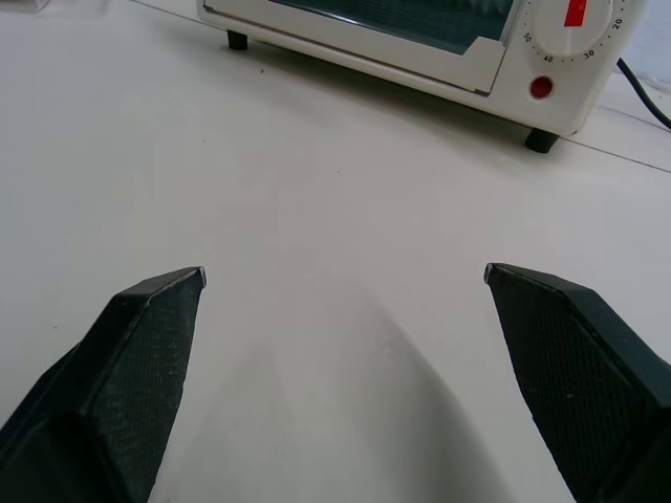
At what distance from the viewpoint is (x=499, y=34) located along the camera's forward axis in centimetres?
24.8

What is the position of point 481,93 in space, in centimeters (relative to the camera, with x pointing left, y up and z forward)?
(-9.7, 10.1, 26.3)

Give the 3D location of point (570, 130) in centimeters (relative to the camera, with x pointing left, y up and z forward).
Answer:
(-14.8, 7.4, 25.2)

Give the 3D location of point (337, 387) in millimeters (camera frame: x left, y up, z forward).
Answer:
(-2, -38, 114)

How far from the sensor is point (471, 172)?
23.8 cm

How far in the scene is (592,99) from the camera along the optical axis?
0.242 m

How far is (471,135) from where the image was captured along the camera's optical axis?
0.282 meters

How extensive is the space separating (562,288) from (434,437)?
53 mm

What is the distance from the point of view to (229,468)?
9.4cm

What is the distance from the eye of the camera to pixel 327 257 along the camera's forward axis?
0.155m

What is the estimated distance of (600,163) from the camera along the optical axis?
0.910ft

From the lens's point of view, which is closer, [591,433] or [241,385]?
[591,433]

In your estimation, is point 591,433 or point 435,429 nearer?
point 591,433

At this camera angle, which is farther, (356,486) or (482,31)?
(482,31)

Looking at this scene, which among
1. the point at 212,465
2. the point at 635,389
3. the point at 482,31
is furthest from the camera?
the point at 482,31

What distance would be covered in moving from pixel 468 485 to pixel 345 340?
0.050 m

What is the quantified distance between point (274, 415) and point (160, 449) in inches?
1.43

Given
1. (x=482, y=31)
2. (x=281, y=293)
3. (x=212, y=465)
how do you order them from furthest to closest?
(x=482, y=31) > (x=281, y=293) > (x=212, y=465)

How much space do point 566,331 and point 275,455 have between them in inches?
2.74

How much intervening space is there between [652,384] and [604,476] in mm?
17

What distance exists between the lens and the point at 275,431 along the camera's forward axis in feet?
0.336

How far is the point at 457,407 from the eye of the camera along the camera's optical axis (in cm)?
11.3

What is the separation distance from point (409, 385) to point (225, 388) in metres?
0.051
